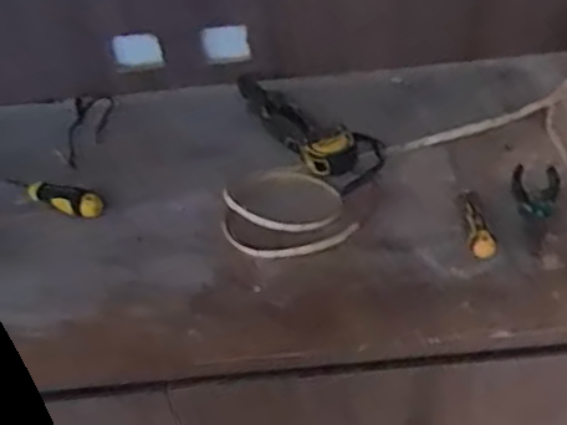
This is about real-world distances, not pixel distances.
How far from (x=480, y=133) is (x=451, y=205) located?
0.13 meters

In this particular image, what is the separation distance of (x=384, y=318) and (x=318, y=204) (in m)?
0.20

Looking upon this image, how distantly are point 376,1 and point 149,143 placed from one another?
380 mm

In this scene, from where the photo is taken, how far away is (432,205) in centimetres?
97.5

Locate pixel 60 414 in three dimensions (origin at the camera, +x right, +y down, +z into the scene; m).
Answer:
(-0.237, 0.215, 0.855)

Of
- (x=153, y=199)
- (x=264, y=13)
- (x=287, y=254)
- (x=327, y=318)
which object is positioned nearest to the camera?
(x=327, y=318)

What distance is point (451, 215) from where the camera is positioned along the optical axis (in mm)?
948

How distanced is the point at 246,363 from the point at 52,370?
203 mm

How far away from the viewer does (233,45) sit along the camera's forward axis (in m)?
1.19

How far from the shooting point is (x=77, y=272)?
3.075ft

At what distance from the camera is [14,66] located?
1210 mm

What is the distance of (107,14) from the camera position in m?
1.14

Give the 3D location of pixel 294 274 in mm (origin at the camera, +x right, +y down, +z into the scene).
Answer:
(12, 70, 906)

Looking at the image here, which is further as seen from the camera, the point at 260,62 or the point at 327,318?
the point at 260,62

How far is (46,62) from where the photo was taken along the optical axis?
1204 mm

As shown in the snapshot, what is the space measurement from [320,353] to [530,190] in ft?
1.12

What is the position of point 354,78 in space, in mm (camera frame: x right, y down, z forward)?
(108, -202, 1205)

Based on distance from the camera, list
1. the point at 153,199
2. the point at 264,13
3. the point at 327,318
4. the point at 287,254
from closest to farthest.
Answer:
1. the point at 327,318
2. the point at 287,254
3. the point at 153,199
4. the point at 264,13

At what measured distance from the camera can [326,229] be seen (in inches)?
37.30

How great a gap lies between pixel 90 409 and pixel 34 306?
5.36 inches

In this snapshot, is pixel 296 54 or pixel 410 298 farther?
pixel 296 54

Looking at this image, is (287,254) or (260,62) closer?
(287,254)

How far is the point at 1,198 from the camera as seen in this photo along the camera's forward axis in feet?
3.44
